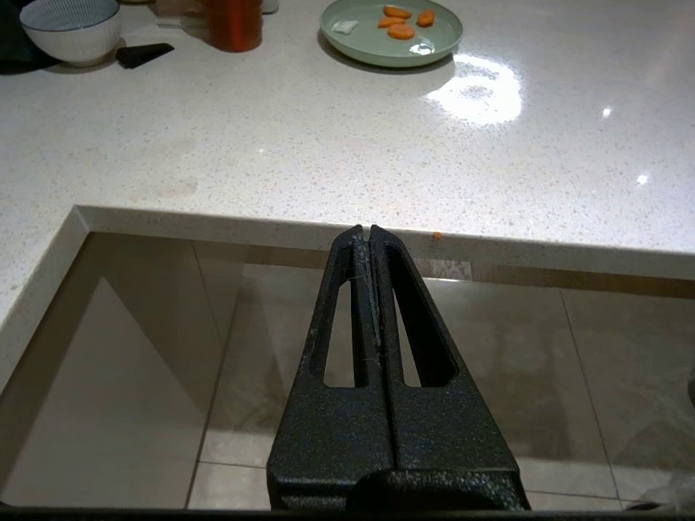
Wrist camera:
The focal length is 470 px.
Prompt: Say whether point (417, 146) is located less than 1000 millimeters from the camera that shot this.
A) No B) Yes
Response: B

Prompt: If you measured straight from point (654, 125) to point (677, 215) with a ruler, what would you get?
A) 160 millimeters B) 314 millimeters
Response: A

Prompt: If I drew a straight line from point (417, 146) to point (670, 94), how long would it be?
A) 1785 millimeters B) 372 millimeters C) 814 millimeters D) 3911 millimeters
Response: B

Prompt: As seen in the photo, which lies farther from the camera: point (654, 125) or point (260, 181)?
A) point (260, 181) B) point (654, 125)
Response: B

